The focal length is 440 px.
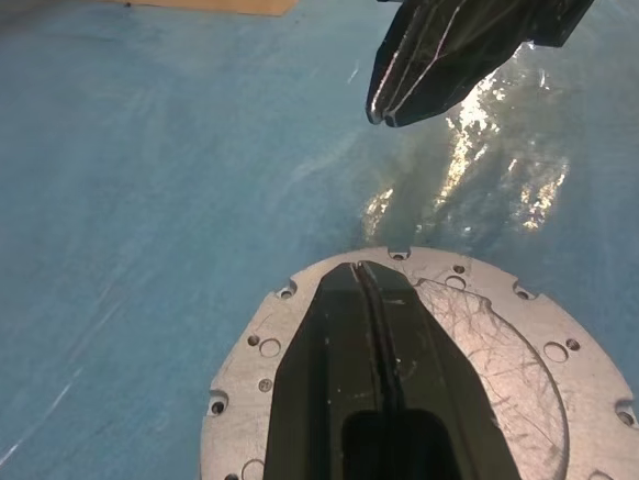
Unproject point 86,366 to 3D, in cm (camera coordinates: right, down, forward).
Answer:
(-8.0, 4.4, 14.7)

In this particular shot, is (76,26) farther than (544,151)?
Yes

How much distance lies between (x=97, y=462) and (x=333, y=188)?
138 millimetres

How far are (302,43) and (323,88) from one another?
0.06 metres

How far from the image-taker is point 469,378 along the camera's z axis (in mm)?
65

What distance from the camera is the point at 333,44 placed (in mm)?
299

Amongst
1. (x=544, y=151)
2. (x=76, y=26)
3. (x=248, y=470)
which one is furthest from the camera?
(x=76, y=26)

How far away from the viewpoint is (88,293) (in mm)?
167

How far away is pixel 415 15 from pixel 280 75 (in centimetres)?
17.6

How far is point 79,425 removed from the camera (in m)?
0.13

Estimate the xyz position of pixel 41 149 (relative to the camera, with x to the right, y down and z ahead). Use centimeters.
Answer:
(-15.2, -4.9, 23.0)

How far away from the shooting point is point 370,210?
191mm

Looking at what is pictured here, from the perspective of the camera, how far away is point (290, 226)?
18.6 centimetres

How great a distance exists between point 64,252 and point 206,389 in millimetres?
95

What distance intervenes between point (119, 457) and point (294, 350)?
0.304 feet

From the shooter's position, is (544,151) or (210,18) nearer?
(544,151)

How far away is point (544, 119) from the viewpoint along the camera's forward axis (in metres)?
0.24

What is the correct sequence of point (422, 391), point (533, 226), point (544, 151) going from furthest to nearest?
point (544, 151) > point (533, 226) > point (422, 391)

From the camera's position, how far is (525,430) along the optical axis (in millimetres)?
101

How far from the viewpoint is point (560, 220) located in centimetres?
18.4

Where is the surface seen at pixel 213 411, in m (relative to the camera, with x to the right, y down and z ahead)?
(-0.027, 0.044, 0.109)

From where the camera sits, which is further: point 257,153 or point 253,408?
point 257,153

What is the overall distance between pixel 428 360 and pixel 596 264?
13.6 centimetres
